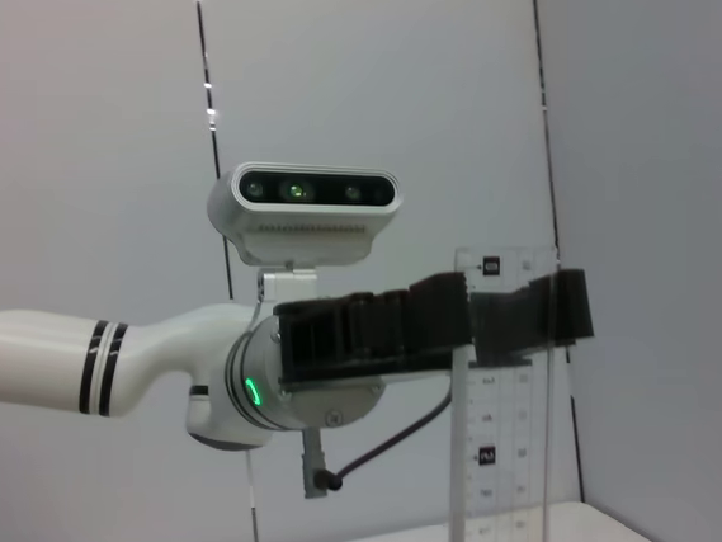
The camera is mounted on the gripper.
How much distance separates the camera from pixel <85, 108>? Around 82.7 cm.
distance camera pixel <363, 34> Looks like 89.2 cm.
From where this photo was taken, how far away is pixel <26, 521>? Roughly 83.7 cm.
